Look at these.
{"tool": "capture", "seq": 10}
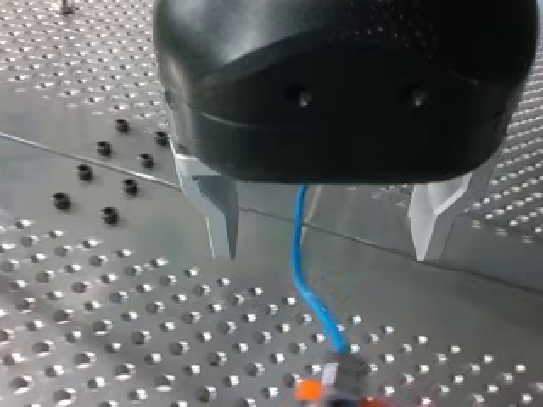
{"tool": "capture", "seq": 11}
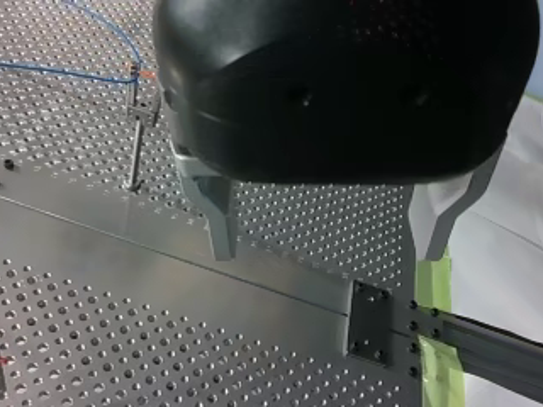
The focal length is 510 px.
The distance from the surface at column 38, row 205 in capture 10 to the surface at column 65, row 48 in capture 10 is 20.0 cm.
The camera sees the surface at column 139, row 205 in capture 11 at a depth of 60.6 cm.
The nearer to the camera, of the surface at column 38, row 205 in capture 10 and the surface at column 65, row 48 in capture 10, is the surface at column 38, row 205 in capture 10.
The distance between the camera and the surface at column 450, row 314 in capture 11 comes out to 64.0 cm.
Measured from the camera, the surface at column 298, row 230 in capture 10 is 34.4 cm away.
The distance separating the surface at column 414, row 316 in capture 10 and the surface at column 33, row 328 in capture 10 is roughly 21.3 cm.
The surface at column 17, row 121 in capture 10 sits 37.3 cm from the camera.
